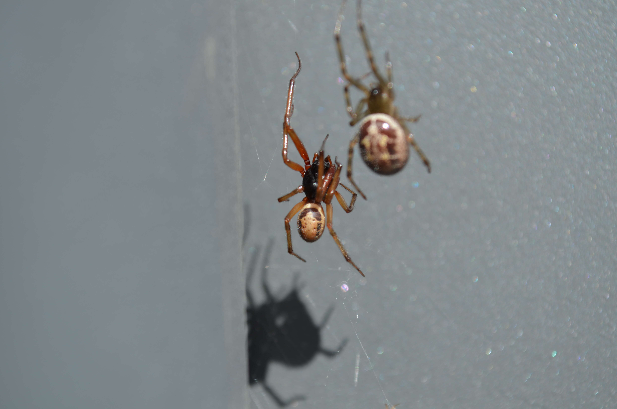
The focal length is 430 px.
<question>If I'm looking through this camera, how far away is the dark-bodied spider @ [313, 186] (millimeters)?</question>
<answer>~39 mm</answer>
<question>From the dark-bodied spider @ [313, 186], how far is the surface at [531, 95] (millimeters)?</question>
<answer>~26 mm</answer>
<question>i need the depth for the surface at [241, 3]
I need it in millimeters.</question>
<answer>~56 mm</answer>
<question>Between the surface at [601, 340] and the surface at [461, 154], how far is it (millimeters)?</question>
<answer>~25 mm</answer>
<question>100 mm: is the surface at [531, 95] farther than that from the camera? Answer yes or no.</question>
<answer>no</answer>
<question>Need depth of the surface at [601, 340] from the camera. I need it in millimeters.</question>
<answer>~46 mm</answer>
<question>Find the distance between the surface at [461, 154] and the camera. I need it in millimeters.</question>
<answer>~50 mm</answer>
